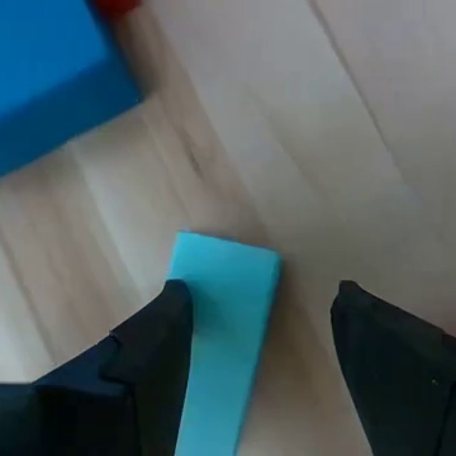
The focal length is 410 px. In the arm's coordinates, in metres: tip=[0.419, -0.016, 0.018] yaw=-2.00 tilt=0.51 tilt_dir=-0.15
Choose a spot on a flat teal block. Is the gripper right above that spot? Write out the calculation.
Flat teal block: at (222, 316)
Going straight down, the gripper lands at: (260, 303)
Gap right in the picture: about -0.010 m
Gap up in the picture: about -0.003 m
Picture right, in the arm's axes = (cos(yaw), sin(yaw)) = (cos(-2.00), sin(-2.00)) = (-0.416, -0.909)
Picture up, in the arm's axes = (-sin(yaw), cos(yaw)) = (0.909, -0.416)
Move = gap right * picture right + gap up * picture up = -0.010 * (-0.416, -0.909) + (-0.003) * (0.909, -0.416) = (0.001, 0.010) m
New position = tip + move = (0.419, -0.016) + (0.001, 0.010) = (0.420, -0.006) m
Length of the move = sqrt(0.001^2 + 0.010^2) = 0.010 m
Lined up (within 0.02 m)? 0.010 < 0.02, so yes
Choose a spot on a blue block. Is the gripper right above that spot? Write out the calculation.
Blue block: at (4, 82)
Going straight down, the gripper lands at: (260, 303)
Gap right in the picture: about -0.060 m
Gap up in the picture: about 0.054 m
Picture right, in the arm's axes = (cos(yaw), sin(yaw)) = (cos(-2.00), sin(-2.00)) = (-0.416, -0.909)
Picture up, in the arm's axes = (-sin(yaw), cos(yaw)) = (0.909, -0.416)
Move = gap right * picture right + gap up * picture up = -0.060 * (-0.416, -0.909) + 0.054 * (0.909, -0.416) = (0.074, 0.032) m
New position = tip + move = (0.419, -0.016) + (0.074, 0.032) = (0.493, 0.016) m
Length of the move = sqrt(0.074^2 + 0.032^2) = 0.081 m
Lined up (within 0.02 m)? 0.081 >= 0.02, so no
